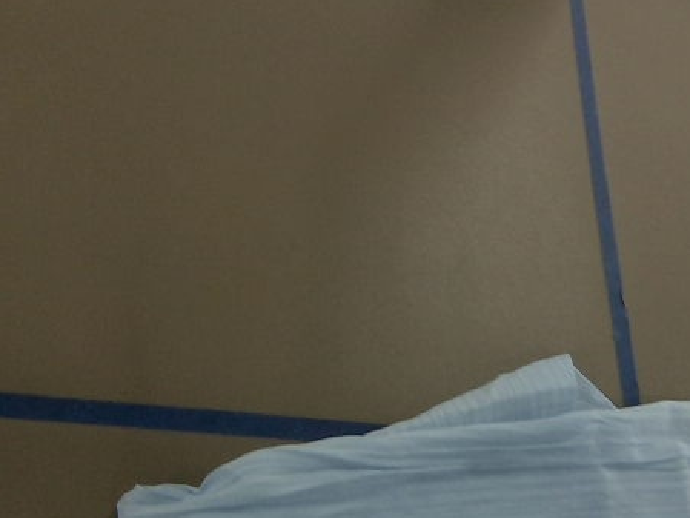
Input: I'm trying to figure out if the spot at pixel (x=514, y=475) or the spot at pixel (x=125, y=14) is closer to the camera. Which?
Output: The spot at pixel (x=514, y=475)
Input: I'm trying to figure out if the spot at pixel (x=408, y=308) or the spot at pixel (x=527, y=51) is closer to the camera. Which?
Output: The spot at pixel (x=408, y=308)
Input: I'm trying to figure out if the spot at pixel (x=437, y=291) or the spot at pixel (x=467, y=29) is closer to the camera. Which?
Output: The spot at pixel (x=437, y=291)
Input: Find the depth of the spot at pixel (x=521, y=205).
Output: About 36.5 centimeters
